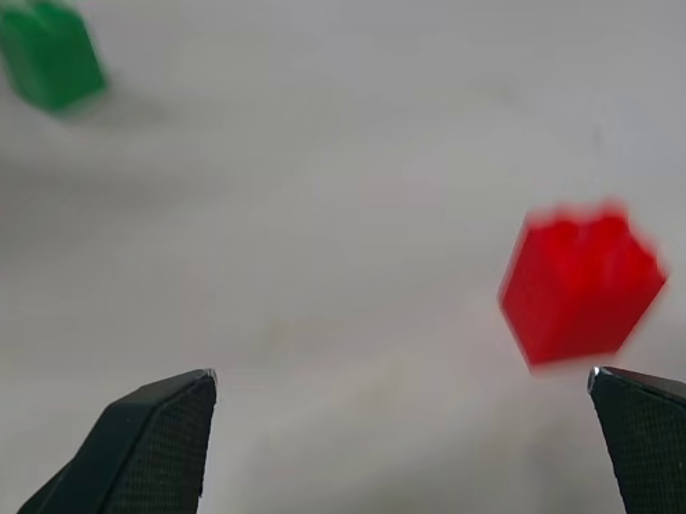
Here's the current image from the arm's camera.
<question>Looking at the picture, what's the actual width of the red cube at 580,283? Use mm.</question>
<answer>About 49 millimetres</answer>
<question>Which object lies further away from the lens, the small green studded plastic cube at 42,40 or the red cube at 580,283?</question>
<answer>The small green studded plastic cube</answer>
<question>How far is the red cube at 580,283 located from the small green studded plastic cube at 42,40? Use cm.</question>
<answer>About 23.9 centimetres</answer>
